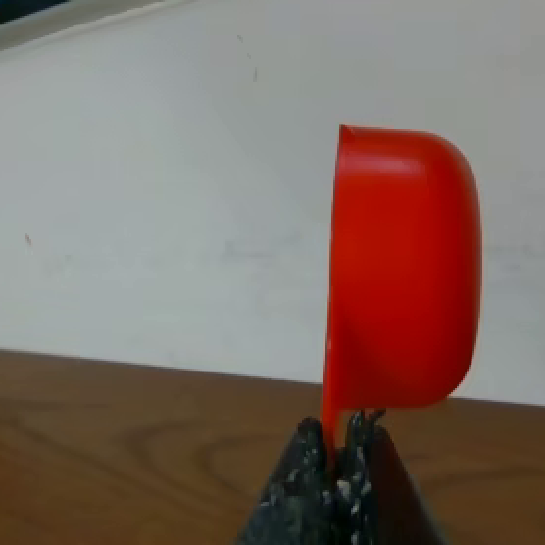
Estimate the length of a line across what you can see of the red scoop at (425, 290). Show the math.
Real span ~ 2.3 cm
Opposite edges: (330, 285), (479, 293)
Span in pixels = sqrt((479 - 330)**2 + (293 - 285)**2) = 149 px
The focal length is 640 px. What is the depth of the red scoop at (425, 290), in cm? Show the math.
Distance from the camera = focal length * real span / span in pixels = 640 * 2.3 / 149 = 9.9 cm
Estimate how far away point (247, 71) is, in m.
0.464
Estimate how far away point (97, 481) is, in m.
0.573
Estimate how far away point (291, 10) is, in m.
0.425
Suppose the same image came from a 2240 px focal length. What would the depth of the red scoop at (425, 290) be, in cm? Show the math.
Distance from the camera = focal length * real span / span in pixels = 2240 * 2.3 / 149 = 34.6 cm
